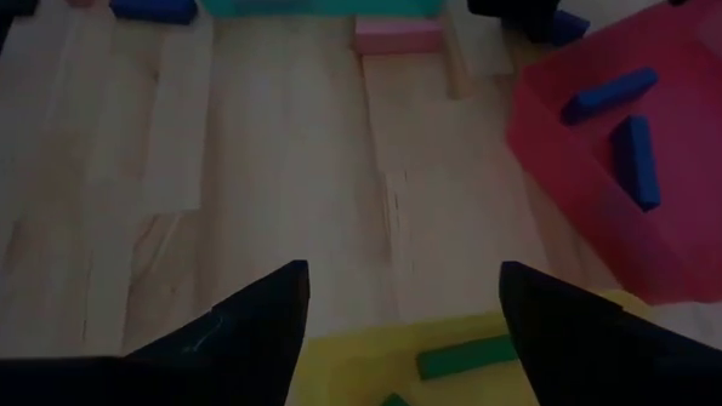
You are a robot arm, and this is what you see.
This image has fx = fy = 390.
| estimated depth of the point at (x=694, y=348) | 60 mm |
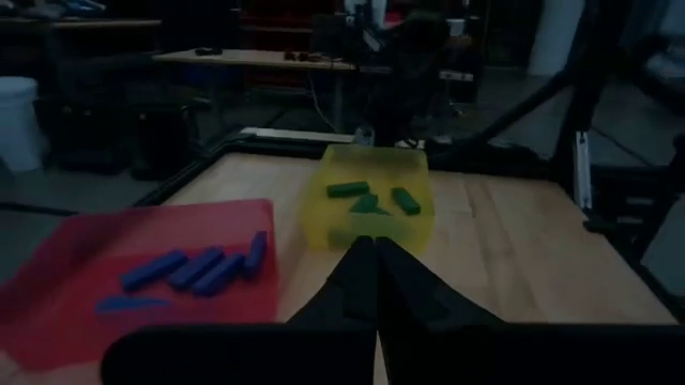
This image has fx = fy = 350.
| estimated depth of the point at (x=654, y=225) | 707 mm |
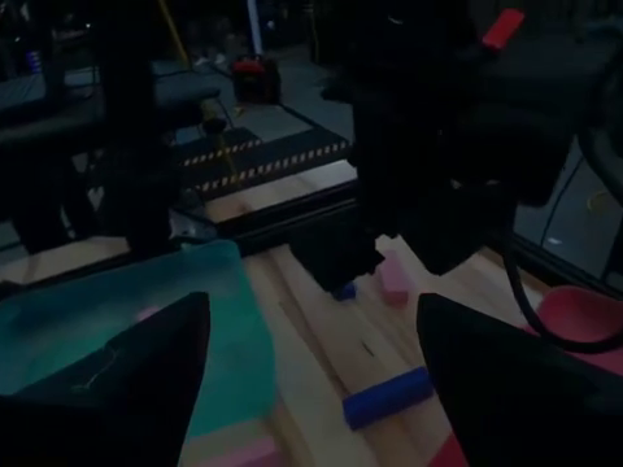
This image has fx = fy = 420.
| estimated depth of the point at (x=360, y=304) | 453 mm |
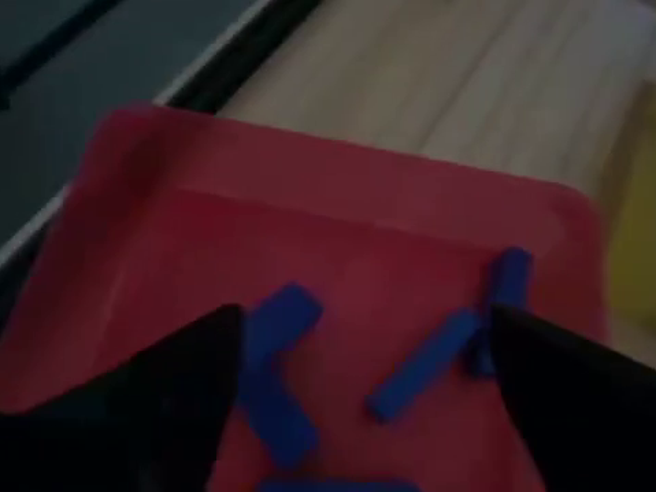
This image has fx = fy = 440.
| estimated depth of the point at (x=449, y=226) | 267 mm |
